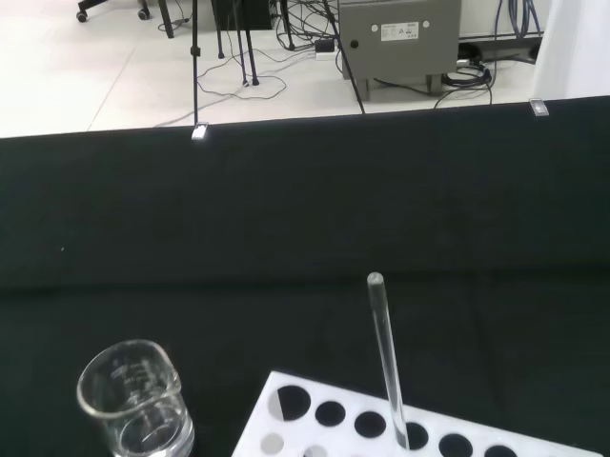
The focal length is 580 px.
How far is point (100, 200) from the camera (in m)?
0.771
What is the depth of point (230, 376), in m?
0.542
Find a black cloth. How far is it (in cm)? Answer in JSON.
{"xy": [305, 209], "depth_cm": 71.9}
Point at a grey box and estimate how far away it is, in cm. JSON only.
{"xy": [401, 39], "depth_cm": 218.9}
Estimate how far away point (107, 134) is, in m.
0.899
